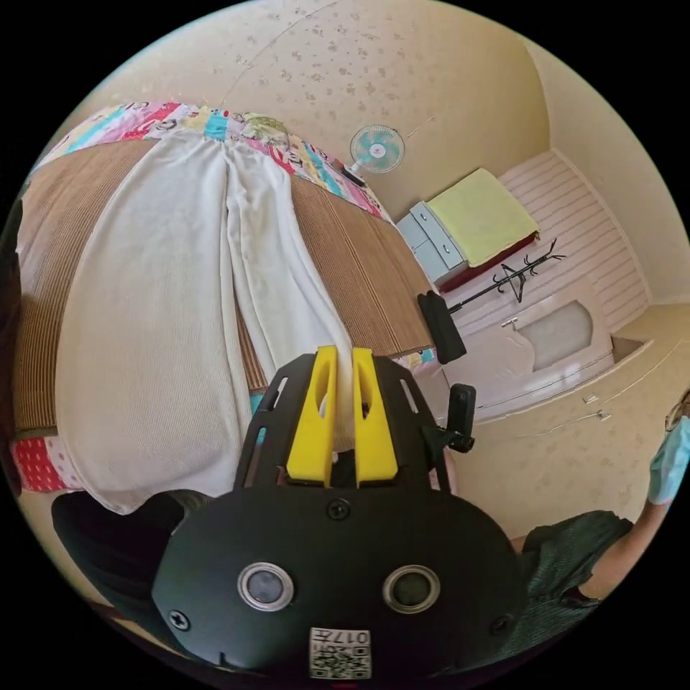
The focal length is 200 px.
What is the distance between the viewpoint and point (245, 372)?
0.961 feet

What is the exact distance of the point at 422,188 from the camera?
2051 millimetres

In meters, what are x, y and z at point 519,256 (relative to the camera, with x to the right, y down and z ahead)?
(2.343, -1.303, 1.980)

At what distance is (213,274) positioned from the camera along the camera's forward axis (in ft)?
0.96

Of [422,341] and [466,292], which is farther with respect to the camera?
[466,292]

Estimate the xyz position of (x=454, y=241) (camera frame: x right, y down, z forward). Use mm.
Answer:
(1381, -1437, 2173)

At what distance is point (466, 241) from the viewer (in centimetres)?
213.8

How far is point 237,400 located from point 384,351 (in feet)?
1.52

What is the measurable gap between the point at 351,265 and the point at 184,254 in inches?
22.61

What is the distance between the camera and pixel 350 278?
2.248 ft

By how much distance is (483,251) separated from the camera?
2.05 meters

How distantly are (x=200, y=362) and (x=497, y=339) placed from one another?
10.900 feet

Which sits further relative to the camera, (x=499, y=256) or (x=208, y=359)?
(x=499, y=256)

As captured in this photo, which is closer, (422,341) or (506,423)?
(422,341)

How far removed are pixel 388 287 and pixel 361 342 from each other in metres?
0.42

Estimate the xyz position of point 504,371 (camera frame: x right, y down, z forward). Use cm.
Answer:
(236.7, 29.2, 250.3)

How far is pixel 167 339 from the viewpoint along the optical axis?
219 millimetres

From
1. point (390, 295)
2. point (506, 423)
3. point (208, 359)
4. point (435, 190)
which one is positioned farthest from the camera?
point (435, 190)

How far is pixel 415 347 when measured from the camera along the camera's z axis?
0.80m

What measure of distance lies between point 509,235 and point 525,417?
214.5cm

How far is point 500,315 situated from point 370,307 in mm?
2770

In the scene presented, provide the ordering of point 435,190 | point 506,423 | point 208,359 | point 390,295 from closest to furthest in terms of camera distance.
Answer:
point 208,359 < point 390,295 < point 506,423 < point 435,190

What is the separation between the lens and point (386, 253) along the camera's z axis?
1027 mm
